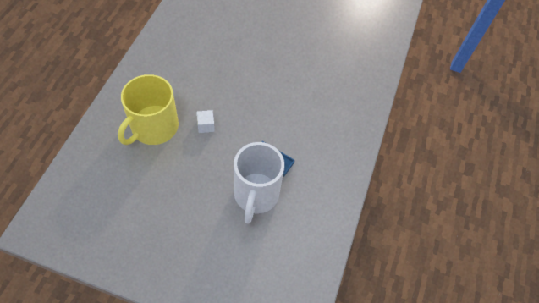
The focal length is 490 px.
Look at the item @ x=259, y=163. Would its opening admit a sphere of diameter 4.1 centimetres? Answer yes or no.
Yes
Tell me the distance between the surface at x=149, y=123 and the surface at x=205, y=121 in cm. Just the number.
10.5
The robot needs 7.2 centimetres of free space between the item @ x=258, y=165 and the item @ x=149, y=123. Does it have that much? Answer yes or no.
Yes
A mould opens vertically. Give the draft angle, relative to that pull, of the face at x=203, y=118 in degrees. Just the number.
90
